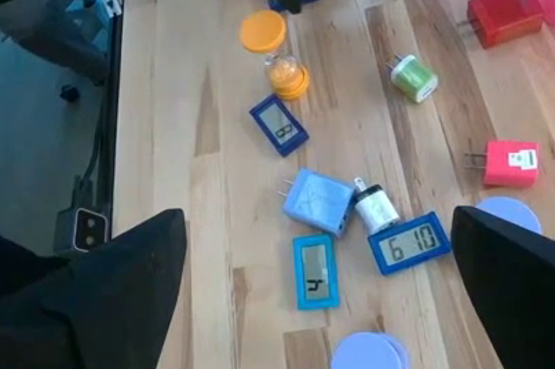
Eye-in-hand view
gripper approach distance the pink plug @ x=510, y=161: 238 mm
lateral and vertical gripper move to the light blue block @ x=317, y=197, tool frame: right: 18 mm and down: 129 mm
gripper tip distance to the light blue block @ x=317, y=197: 296 mm
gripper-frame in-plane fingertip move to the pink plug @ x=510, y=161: right: 172 mm and down: 82 mm
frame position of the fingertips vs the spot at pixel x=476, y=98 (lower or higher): lower
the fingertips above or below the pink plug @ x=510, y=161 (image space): below
